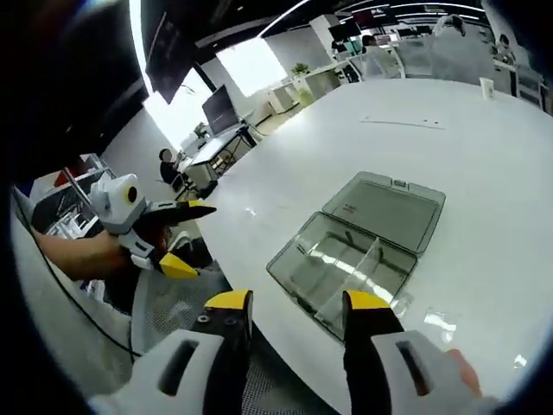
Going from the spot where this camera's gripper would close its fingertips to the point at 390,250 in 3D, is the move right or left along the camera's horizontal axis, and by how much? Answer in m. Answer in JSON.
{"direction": "right", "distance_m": 0.111}

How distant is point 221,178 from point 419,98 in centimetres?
89.3

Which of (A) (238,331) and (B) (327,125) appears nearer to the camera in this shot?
(A) (238,331)

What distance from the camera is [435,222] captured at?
180 mm

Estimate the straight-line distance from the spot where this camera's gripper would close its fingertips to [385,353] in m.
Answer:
0.08

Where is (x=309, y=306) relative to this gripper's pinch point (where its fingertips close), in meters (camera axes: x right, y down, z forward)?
(0.012, 0.052, 0.058)

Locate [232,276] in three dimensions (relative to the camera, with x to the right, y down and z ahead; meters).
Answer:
(-0.113, 0.128, 0.333)

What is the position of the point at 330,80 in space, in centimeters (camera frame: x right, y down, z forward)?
(99.6, -317.3, 352.2)

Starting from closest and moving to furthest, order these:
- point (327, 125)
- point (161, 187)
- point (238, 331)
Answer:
point (238, 331), point (327, 125), point (161, 187)

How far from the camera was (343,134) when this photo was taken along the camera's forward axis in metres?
0.50

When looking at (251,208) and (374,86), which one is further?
(374,86)

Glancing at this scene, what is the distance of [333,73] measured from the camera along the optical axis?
346.1 centimetres

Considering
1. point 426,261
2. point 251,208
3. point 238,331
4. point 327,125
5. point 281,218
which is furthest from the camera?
point 327,125

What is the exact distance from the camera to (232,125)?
2.764ft

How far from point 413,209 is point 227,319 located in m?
0.26

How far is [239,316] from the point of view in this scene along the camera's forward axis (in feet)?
0.23

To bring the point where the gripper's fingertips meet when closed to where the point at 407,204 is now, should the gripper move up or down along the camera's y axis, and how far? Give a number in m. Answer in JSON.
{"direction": "up", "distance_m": 0.066}

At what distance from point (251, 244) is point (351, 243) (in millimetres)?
203

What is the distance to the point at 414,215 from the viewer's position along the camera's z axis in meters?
0.21

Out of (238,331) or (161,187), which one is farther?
(161,187)

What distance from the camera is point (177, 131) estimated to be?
317.4 cm

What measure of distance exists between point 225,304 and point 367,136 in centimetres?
49.5

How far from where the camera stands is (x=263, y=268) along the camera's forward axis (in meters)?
0.31

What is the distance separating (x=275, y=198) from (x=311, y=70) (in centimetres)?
534.9

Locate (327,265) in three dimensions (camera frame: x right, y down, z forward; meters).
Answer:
(0.055, 0.079, 0.255)

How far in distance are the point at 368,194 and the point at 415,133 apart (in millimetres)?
255

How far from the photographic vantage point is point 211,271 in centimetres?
34.5
